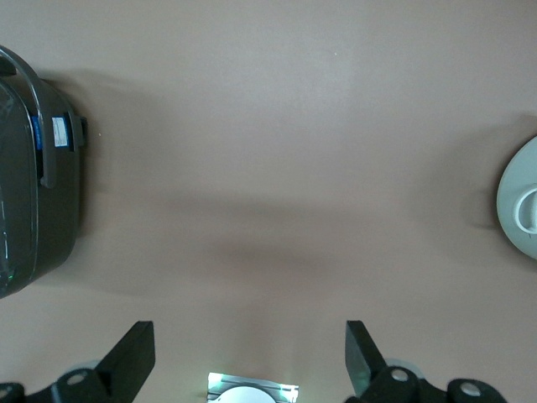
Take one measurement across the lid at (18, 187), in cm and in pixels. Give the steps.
True span ~ 27.1 cm
Edges: (18, 96), (18, 283)
Span in the image = 283 - 96 = 187 px
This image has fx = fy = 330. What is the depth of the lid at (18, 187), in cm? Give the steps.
Depth = focal length * true span / span in the image = 330 * 27.1 / 187 = 47.8 cm
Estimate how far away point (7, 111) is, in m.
0.434
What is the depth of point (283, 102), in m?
0.562
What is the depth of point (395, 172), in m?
0.580
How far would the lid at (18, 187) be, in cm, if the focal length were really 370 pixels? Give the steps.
Depth = focal length * true span / span in the image = 370 * 27.1 / 187 = 53.6 cm
